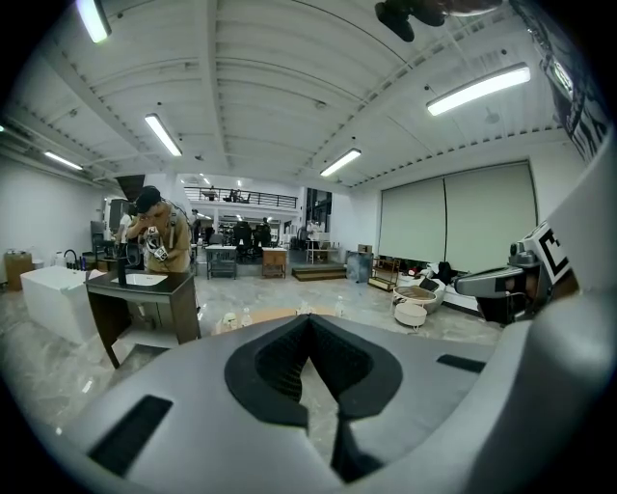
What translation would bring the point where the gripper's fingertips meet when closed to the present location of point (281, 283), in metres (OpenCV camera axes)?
(-0.596, 0.856, 3.263)

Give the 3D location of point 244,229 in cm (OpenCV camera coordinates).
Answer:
(-180.5, -46.3, 401.3)

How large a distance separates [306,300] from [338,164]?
102.02 inches

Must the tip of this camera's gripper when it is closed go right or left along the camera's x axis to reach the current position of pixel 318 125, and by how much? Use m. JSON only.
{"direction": "right", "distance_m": 0.183}

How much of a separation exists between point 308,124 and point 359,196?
2996 millimetres

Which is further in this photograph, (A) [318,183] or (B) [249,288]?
(A) [318,183]

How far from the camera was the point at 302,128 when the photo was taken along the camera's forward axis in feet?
6.647

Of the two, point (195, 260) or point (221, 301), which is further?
point (195, 260)

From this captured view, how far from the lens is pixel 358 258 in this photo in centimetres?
366.4

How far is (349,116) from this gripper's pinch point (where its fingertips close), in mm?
2541

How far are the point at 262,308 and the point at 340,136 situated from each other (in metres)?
3.066

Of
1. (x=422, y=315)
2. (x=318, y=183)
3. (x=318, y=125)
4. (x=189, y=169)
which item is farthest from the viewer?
(x=318, y=183)

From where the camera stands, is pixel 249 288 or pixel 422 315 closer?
pixel 422 315

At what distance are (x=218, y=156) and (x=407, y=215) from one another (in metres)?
4.771

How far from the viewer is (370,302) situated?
97.07 inches

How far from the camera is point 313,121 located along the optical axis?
1.830 meters

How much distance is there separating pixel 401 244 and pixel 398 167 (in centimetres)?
191.0

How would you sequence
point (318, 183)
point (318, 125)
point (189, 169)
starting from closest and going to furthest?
point (318, 125) → point (189, 169) → point (318, 183)

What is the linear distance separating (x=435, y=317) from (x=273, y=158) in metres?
4.474

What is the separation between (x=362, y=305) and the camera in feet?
7.733

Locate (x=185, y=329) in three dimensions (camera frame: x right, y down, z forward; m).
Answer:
(-0.875, 0.612, 0.781)

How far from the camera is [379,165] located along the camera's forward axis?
2.995m

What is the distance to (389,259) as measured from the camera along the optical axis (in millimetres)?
3735

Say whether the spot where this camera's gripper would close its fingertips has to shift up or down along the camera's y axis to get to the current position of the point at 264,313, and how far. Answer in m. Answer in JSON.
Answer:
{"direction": "down", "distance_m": 0.538}

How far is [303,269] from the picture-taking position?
4.094 metres

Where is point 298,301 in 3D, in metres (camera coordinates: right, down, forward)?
(-0.145, 0.987, 2.438)

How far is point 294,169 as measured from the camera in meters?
3.618
